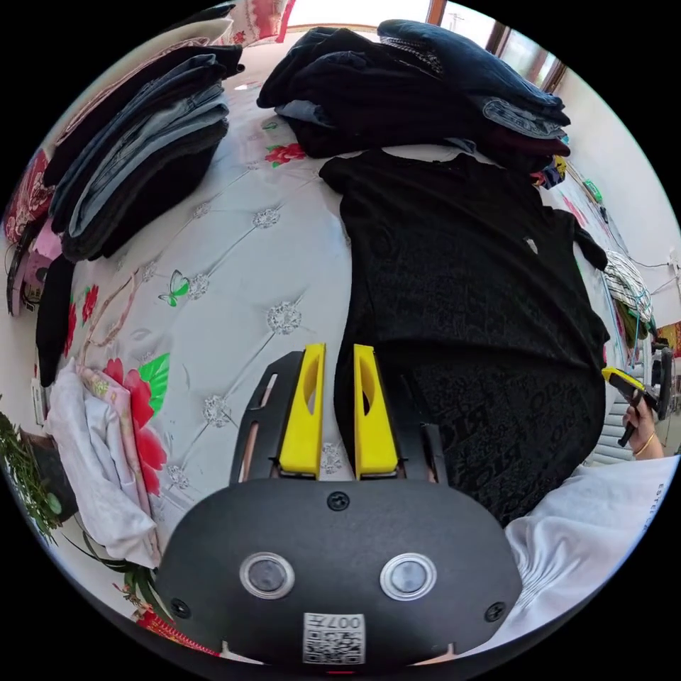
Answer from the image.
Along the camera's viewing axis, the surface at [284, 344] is 192 millimeters out.
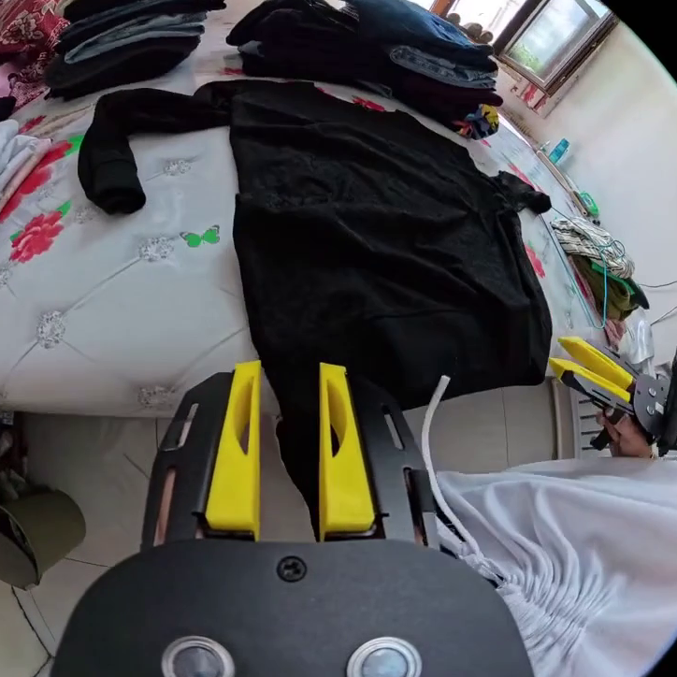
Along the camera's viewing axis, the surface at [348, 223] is 285 millimeters out.
